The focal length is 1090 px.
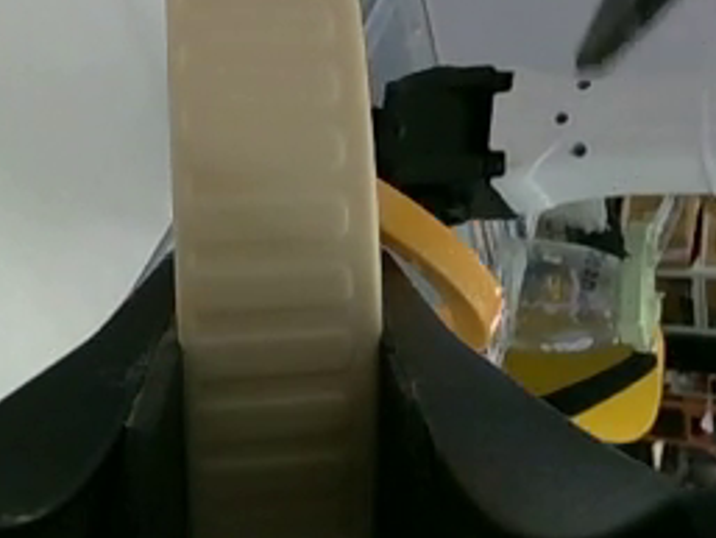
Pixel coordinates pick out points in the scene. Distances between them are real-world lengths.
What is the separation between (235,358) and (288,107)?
2.5cm

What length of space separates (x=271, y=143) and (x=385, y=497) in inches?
1.46

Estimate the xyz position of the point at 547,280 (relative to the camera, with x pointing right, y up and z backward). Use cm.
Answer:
(19.9, -0.9, -118.3)

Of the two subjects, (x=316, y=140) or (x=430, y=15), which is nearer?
(x=316, y=140)

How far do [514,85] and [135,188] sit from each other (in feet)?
0.671

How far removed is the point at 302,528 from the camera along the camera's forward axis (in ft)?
0.378

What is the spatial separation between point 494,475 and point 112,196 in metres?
0.444

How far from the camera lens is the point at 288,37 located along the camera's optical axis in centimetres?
10.8

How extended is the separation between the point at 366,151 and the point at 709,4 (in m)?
0.804

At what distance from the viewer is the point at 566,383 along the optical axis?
1.698 m

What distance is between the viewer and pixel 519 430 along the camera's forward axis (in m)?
0.088

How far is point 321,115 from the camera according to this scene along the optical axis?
10.6 cm

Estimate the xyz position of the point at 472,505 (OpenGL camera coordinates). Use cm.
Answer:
(0.6, -1.4, -6.6)

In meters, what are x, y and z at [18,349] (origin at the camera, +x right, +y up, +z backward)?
(-0.140, -0.033, -0.444)

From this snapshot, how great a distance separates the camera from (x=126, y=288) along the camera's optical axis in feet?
1.708

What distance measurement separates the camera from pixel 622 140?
54.1 centimetres

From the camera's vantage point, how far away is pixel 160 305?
119mm

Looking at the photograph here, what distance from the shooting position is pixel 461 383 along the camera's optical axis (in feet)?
0.323

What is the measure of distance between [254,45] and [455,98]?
48.3cm
